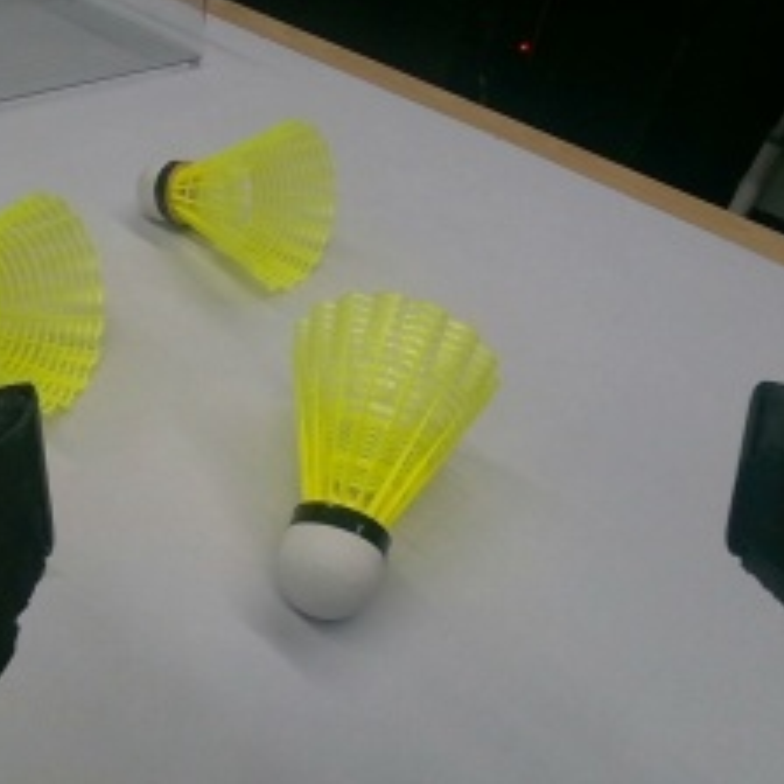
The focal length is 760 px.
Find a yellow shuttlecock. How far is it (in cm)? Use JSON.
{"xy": [397, 365], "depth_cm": 20.3}
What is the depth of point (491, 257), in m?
0.357
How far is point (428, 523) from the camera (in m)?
0.226
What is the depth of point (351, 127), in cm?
45.0
